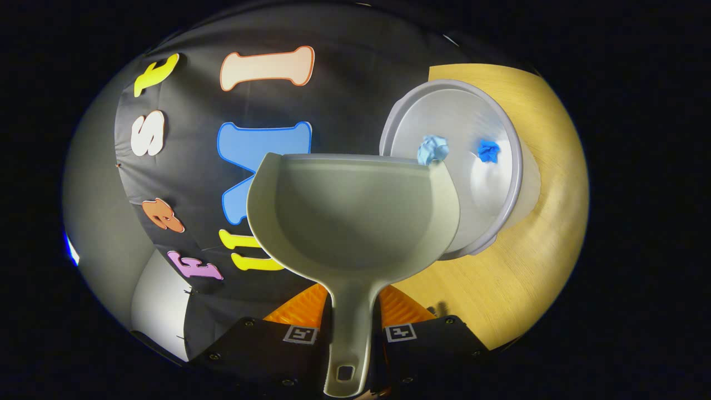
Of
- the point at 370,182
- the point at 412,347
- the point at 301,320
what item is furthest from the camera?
the point at 370,182

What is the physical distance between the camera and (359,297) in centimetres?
10.5

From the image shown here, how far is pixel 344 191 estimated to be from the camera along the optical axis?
170 millimetres

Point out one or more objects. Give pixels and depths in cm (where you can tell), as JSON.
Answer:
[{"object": "dustpan", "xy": [351, 217], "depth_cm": 16.2}, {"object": "garbage bin", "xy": [503, 133]}]

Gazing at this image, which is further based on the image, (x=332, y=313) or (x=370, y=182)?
(x=370, y=182)

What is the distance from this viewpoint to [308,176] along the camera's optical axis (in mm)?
174

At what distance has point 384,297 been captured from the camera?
10.6 cm

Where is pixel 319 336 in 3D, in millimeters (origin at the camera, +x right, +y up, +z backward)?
(-17, -73, -63)

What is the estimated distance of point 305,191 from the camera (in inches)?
6.65

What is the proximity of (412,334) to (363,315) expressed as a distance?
41 millimetres

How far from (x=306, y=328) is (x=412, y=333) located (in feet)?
0.172

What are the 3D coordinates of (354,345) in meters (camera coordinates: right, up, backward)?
(0.000, -0.099, -0.077)

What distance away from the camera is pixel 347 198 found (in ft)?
0.550

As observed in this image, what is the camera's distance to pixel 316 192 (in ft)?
0.554

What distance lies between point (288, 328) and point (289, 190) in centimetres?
13.7

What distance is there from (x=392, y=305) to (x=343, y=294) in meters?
0.033

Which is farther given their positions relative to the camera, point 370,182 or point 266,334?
point 370,182

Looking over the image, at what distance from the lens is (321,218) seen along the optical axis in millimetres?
160
